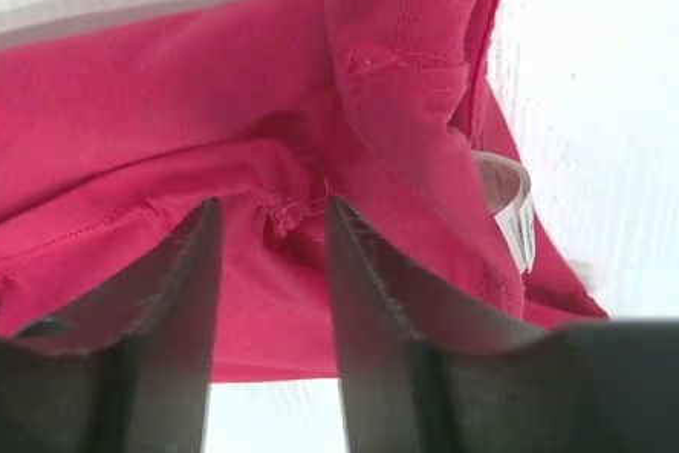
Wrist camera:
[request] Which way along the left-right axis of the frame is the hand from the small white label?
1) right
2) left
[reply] 2
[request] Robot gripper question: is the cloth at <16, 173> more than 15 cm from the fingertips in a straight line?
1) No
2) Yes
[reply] 1
